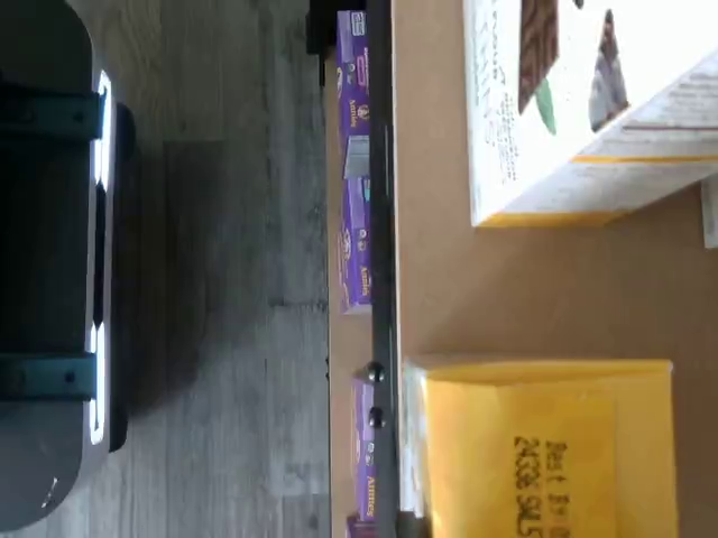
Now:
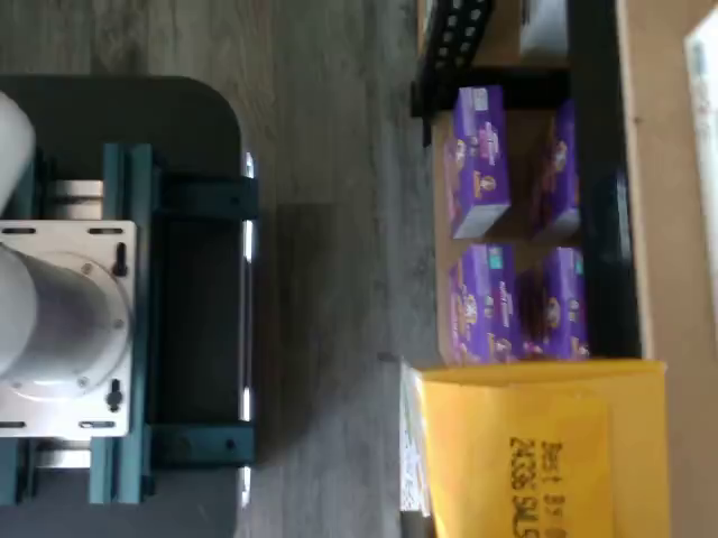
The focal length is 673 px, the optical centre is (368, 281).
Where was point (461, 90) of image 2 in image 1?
[339, 13]
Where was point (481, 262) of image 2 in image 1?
[356, 194]
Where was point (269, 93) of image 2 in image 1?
[155, 23]
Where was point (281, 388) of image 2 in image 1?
[165, 333]
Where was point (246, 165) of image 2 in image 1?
[97, 81]
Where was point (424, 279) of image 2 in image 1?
[318, 223]
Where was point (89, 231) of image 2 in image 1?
out of view
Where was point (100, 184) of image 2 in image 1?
out of view
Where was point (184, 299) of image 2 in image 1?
[25, 224]
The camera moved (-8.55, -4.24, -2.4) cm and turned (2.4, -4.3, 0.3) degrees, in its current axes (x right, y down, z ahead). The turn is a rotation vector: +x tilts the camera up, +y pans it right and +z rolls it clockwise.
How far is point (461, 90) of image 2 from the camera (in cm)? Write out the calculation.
In image 1: (339, 13)
Lens distortion: small
With the camera's turn undone = (339, 13) rotated by (-2.4, 4.3, -0.3) degrees = (388, 45)
Disparity in x = 388 - 461 = -73 px
Pixels from centre = 388 - 368 = 20 px
Depth = (focal length * move right - pixels from centre * move ahead) / disparity = (673 * (-8.55) - 20 * (-2.4)) / (-73) = (-5754.15 - (-48)) / (-73) = -5706.15 / (-73) = 78.2 cm
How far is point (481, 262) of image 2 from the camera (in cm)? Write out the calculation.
In image 1: (356, 194)
Lens distortion: small
With the camera's turn undone = (356, 194) rotated by (-2.4, 4.3, -0.3) degrees = (406, 222)
Disparity in x = 406 - 481 = -75 px
Pixels from centre = 406 - 368 = 38 px
Depth = (focal length * move right - pixels from centre * move ahead) / disparity = (673 * (-8.55) - 38 * (-2.4)) / (-75) = (-5754.15 - (-91.2)) / (-75) = -5662.95 / (-75) = 75.5 cm
